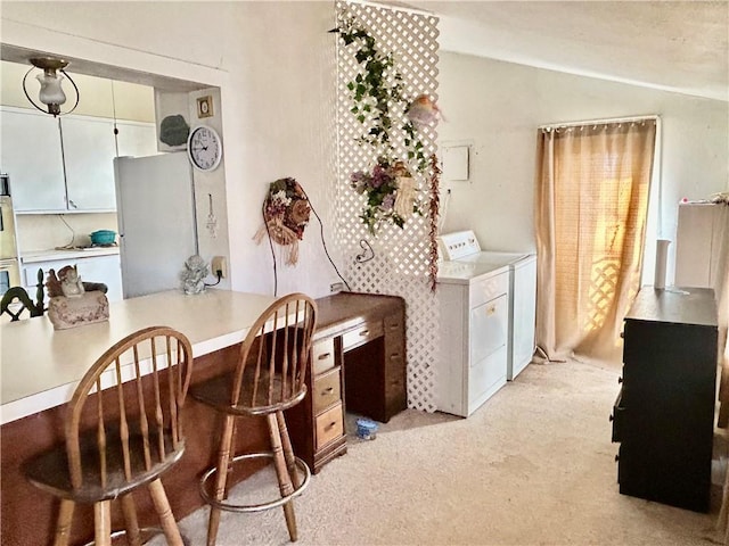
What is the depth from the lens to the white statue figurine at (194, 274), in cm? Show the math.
Edge pixels: (194, 254), (194, 294)
Real size across the line of sight ≈ 20.3 cm
Size in the image = 294 - 254 = 40 px
Focal length ≈ 520 px
Depth = focal length · real size / size in the image = 520 · 20.3 / 40 = 263.9 cm
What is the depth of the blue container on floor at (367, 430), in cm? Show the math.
Edge pixels: (356, 429), (378, 429)
Real size across the line of sight ≈ 13.1 cm
Size in the image = 378 - 356 = 22 px
Depth = focal length · real size / size in the image = 520 · 13.1 / 22 = 309.6 cm
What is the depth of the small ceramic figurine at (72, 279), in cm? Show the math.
Edge pixels: (66, 265), (77, 297)
Real size across the line of sight ≈ 13.3 cm
Size in the image = √((77 - 66)² + (297 - 265)²) = 34 px
Depth = focal length · real size / size in the image = 520 · 13.3 / 34 = 203.4 cm
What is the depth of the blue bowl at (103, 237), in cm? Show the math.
Edge pixels: (89, 237), (116, 237)
Real size across the line of sight ≈ 25.7 cm
Size in the image = 116 - 89 = 27 px
Depth = focal length · real size / size in the image = 520 · 25.7 / 27 = 495.0 cm
